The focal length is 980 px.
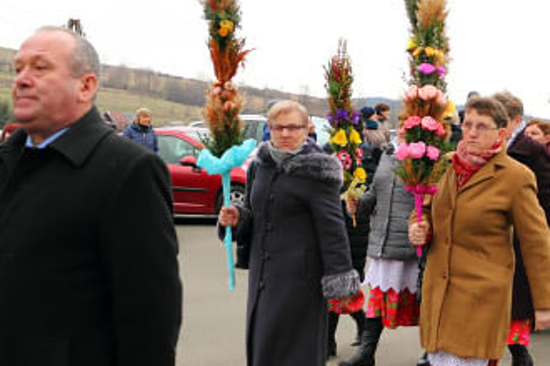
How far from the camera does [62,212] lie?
9.34 feet

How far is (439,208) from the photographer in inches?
210

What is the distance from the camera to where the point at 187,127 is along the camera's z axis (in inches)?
835

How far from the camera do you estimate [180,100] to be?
62.4 meters

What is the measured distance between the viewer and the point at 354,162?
24.0 feet

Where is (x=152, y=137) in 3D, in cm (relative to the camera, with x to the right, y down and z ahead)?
(-230, -87, 1882)

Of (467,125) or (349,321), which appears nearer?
(467,125)

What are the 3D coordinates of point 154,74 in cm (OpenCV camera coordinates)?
(-787, -715, 6530)

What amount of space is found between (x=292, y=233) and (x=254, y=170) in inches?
19.0

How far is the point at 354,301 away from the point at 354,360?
1957 mm

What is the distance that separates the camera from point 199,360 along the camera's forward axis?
827 cm

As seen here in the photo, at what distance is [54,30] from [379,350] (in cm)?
610

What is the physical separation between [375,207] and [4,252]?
17.0 feet

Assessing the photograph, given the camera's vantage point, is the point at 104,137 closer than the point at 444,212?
Yes

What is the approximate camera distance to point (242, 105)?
6308mm

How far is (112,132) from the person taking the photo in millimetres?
3010

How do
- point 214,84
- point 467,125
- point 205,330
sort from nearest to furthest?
point 467,125 < point 214,84 < point 205,330

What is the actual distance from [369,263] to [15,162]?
5.01 meters

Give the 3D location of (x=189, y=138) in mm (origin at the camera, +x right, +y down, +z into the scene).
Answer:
(-1652, -857, 19274)

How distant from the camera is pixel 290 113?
585cm

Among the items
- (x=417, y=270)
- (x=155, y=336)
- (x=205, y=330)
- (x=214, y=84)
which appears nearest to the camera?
(x=155, y=336)

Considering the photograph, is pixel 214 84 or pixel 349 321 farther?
pixel 349 321

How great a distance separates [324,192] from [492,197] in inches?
43.3
